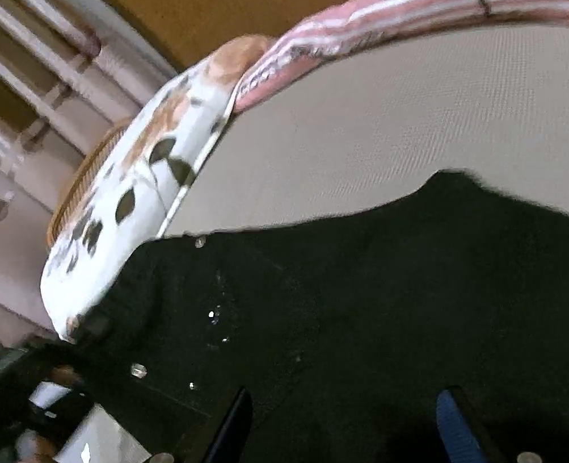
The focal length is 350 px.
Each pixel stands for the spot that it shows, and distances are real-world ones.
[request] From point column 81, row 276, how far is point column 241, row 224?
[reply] Around 0.295m.
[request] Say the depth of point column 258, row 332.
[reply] Around 0.221m.
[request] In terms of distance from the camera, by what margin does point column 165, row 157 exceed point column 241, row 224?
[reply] Around 0.144m.
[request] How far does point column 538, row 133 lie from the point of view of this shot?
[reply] Around 0.183m.
